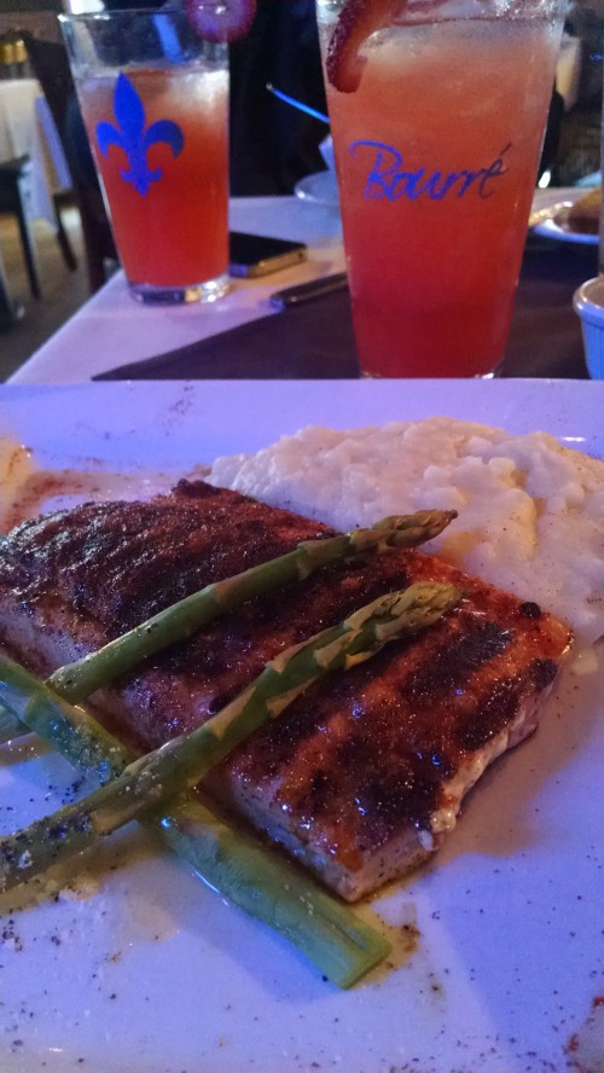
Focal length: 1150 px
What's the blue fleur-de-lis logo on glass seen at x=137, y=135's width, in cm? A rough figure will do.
5 centimetres
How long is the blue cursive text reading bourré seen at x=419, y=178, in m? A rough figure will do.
0.05 metres
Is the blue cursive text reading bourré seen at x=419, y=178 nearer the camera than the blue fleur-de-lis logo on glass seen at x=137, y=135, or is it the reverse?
the blue cursive text reading bourré
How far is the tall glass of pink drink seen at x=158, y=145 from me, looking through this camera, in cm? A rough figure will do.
52 centimetres
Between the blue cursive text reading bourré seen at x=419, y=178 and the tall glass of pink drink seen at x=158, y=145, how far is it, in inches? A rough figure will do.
6 inches
